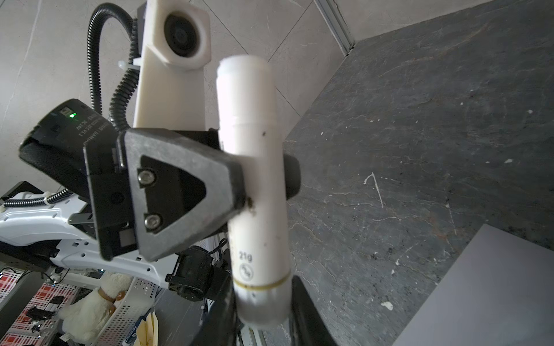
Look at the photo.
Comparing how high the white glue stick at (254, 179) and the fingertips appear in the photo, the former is higher.
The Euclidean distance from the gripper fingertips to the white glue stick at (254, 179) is 6 centimeters.
